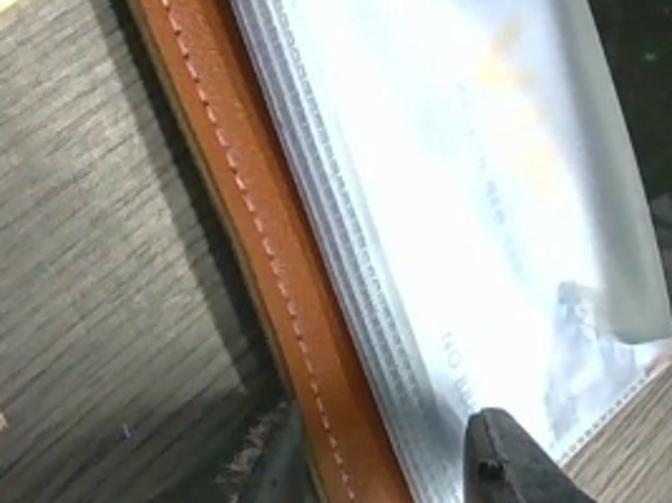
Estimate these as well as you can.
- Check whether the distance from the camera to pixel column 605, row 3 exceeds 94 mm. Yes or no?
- Yes.
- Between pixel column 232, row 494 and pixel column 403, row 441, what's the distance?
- 51 mm.
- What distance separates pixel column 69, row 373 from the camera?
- 134 mm.
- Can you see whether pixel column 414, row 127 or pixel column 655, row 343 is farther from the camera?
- Pixel column 655, row 343.
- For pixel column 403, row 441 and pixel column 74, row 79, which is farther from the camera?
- Pixel column 403, row 441.
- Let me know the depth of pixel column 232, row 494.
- 104 mm.
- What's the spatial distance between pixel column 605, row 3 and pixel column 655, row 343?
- 56 mm.
